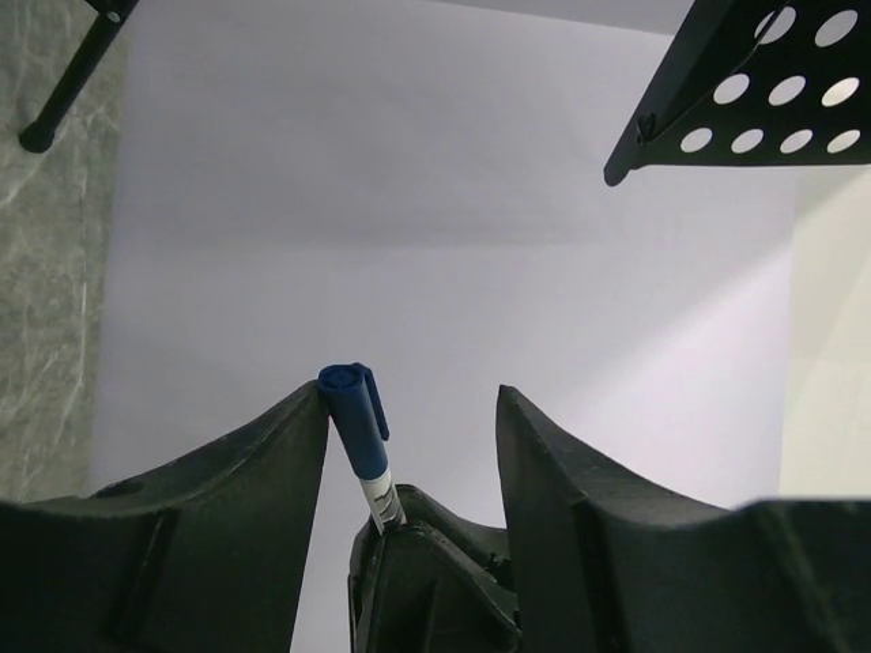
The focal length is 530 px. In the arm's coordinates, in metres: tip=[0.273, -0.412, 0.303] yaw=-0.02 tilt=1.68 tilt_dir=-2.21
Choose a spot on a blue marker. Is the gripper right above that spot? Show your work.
Blue marker: pixel (349, 391)
Going straight down, the gripper lands at: (374, 392)
Gap right in the picture ≈ 0.011 m, after correcting for the viewing angle (in raw pixels, the point is left of the landing spot)
Gap up in the picture ≈ -0.002 m
Picture right, in the arm's axes = (cos(yaw), sin(yaw)) = (cos(-0.02), sin(-0.02)) = (1.000, -0.020)
Picture up, in the arm's axes = (-sin(yaw), cos(yaw)) = (0.020, 1.000)
Move = gap right · picture right + gap up · picture up = 0.011 · (1.000, -0.020) + (-0.002) · (0.020, 1.000) = (0.011, -0.002) m
Target = tip + move = (0.273, -0.412) + (0.011, -0.002) = (0.284, -0.414) m
Length of the move = √(0.011² + (-0.002)²) = 0.011 m
Lined up (within 0.02 m)? 0.011 < 0.02, so yes
